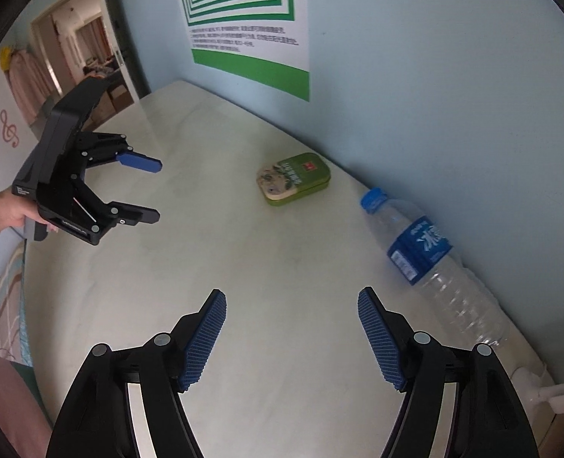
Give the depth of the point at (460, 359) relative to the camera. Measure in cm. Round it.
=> 6 cm
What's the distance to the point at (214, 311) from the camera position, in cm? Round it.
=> 10 cm
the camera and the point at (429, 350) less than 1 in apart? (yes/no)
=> no
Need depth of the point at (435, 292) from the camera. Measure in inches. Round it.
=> 9 in
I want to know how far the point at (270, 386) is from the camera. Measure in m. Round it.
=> 0.19 m
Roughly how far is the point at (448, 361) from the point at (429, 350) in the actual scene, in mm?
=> 12 mm
